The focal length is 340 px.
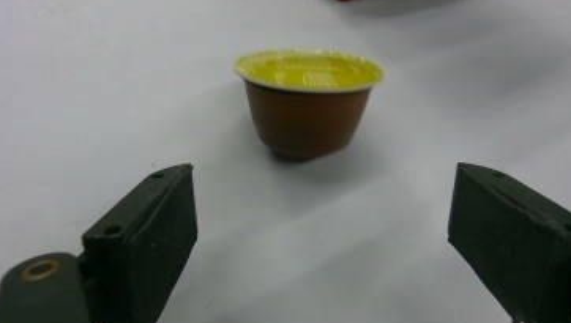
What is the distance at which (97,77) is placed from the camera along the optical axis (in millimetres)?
160

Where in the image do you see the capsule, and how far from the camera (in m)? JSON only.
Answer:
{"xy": [308, 103], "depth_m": 0.117}

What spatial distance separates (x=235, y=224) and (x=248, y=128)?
0.04 m

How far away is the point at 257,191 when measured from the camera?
0.434 ft

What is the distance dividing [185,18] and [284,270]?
15.0 centimetres

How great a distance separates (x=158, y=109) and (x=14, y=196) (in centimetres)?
6.0

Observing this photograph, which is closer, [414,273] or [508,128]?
[414,273]

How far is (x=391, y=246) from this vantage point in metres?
0.12

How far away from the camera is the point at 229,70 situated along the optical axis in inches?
6.71

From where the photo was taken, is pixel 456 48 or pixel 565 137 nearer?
pixel 565 137

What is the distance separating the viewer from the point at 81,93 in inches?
6.03

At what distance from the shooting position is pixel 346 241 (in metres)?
0.12

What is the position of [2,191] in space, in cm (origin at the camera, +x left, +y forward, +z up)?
(10.0, 12.3, -1.1)

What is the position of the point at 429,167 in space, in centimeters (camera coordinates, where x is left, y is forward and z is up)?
(-6.2, 14.5, -0.3)

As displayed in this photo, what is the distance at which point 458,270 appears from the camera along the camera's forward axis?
120 millimetres

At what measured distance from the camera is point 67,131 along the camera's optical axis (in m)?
0.14

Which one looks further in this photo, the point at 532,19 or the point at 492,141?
the point at 532,19
